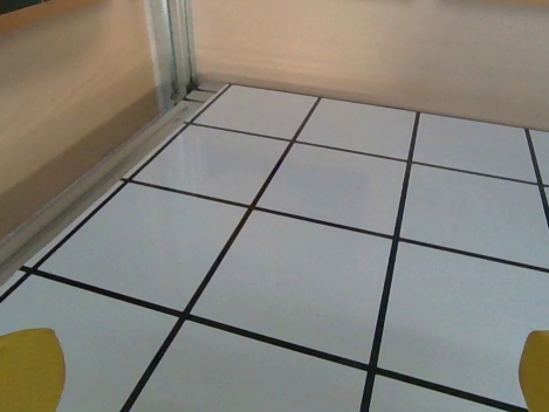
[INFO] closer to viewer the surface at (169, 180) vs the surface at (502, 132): the surface at (169, 180)
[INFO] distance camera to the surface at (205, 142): 0.396 meters
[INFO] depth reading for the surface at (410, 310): 0.251 meters
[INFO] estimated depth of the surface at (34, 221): 0.313 meters
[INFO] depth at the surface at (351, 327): 0.242 meters
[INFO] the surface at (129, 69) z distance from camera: 0.469 meters
